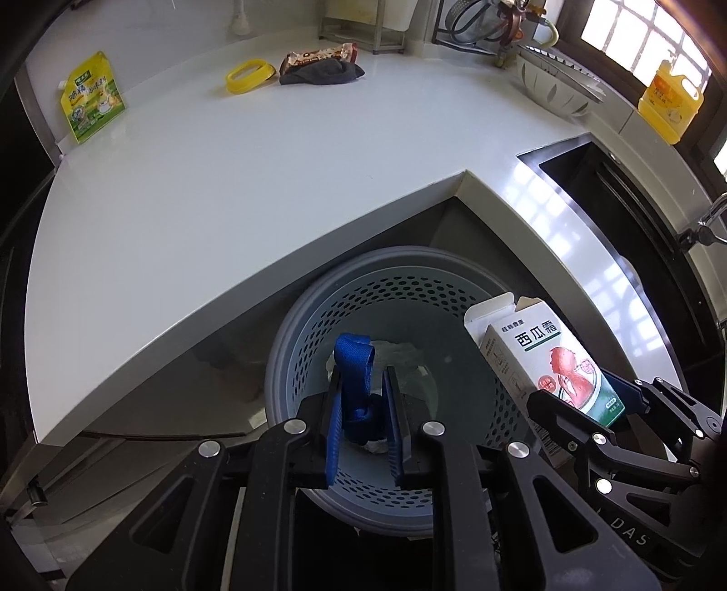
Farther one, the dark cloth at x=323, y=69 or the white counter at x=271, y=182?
The dark cloth.
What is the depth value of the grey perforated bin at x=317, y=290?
About 23.8 centimeters.
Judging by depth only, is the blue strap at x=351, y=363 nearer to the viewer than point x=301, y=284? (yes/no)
Yes.
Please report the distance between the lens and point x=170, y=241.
About 17.1 centimeters.
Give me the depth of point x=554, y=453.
About 10.9 centimeters.
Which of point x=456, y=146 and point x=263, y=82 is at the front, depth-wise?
Point x=456, y=146.
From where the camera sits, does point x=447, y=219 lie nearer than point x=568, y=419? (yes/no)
No.
